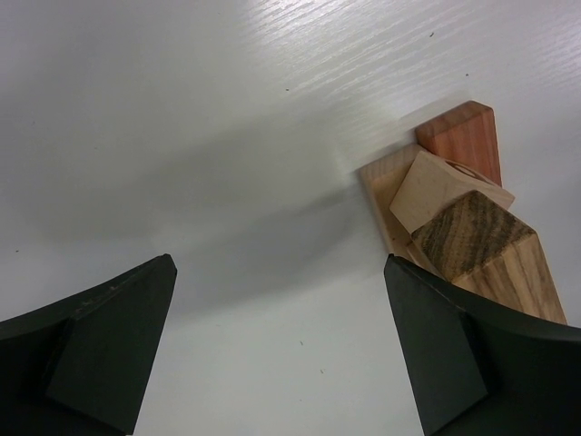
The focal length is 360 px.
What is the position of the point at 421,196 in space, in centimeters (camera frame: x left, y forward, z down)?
(-5.1, 14.2, -0.9)

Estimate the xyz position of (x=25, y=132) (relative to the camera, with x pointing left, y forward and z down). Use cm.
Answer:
(10.1, 13.3, -3.2)

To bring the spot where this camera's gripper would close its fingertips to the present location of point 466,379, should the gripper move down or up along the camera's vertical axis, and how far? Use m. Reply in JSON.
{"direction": "down", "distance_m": 0.018}

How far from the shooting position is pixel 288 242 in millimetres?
180

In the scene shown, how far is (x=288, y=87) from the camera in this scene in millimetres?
142

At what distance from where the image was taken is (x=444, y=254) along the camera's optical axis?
4.64 inches

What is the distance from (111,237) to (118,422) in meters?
0.085

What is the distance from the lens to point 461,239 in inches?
4.58

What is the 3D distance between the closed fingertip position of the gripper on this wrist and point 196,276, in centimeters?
5.4

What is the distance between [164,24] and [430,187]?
115 millimetres

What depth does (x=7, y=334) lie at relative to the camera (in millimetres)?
70

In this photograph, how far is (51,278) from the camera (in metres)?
0.167

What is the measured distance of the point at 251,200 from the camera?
6.46 inches

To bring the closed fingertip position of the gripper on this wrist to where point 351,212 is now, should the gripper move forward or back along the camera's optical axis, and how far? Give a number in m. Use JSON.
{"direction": "forward", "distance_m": 0.028}

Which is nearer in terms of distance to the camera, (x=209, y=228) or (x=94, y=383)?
(x=94, y=383)

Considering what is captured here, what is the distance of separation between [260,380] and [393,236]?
0.439 feet

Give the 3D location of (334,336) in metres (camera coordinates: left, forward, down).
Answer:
(-0.025, 0.223, 0.074)

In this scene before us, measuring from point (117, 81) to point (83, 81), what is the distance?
0.039 feet

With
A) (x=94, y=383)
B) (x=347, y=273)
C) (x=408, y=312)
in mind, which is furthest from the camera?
(x=347, y=273)

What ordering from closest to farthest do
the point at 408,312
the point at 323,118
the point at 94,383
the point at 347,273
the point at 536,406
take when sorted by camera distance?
1. the point at 536,406
2. the point at 94,383
3. the point at 408,312
4. the point at 323,118
5. the point at 347,273

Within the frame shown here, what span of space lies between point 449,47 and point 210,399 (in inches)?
9.48

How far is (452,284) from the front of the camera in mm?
106

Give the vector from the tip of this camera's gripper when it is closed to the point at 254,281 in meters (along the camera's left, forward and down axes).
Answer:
(0.014, 0.040, 0.015)

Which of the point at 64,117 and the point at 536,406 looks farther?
the point at 64,117

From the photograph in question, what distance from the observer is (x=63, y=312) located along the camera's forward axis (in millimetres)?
86

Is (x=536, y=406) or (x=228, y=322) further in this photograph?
(x=228, y=322)

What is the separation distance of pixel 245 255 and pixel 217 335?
0.058 m
